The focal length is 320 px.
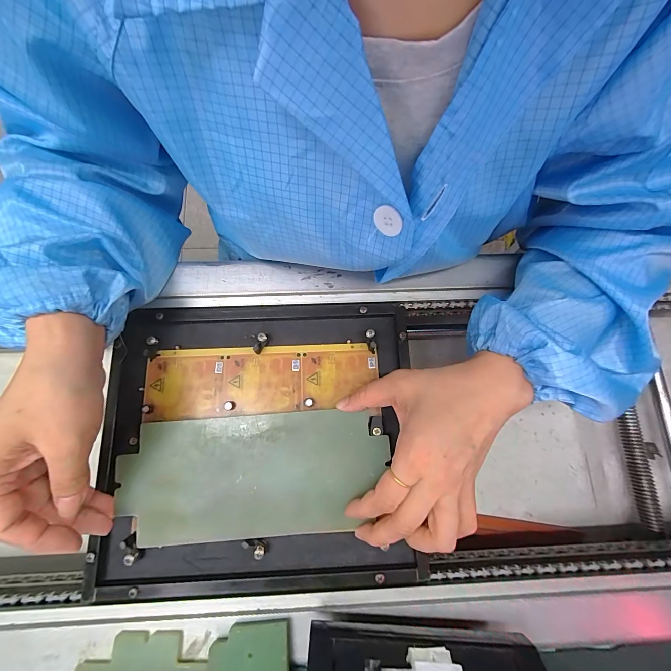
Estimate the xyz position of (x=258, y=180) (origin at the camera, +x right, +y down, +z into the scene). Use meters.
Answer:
(-0.049, -0.099, 0.205)

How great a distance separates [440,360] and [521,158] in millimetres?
268

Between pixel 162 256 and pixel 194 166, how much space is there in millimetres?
122

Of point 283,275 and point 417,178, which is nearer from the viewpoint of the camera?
point 417,178

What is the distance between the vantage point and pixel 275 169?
0.646ft

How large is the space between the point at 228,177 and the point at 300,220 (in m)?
0.054

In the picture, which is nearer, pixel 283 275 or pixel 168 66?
pixel 168 66

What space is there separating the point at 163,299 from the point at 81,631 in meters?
0.265

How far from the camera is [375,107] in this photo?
0.152 m

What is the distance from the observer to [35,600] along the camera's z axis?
254 mm

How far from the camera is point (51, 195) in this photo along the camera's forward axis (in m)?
0.239

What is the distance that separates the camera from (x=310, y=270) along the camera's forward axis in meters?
0.314

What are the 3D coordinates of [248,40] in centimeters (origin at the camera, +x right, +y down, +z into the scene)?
(-4.1, -14.1, 15.2)

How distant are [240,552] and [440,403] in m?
0.202

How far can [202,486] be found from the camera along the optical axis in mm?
262

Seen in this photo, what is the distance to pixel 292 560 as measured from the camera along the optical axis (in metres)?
0.263

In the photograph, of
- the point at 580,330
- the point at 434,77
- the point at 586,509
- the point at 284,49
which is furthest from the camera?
the point at 586,509

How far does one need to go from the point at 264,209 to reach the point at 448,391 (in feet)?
0.603

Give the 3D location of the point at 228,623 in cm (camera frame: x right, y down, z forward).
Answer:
(-8.2, 22.0, 24.4)

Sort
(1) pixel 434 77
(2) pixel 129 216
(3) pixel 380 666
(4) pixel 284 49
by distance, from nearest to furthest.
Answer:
(4) pixel 284 49 → (1) pixel 434 77 → (3) pixel 380 666 → (2) pixel 129 216

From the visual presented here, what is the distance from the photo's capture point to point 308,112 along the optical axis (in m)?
0.156

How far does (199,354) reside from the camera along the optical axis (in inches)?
11.82

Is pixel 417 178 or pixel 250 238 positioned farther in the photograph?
pixel 250 238
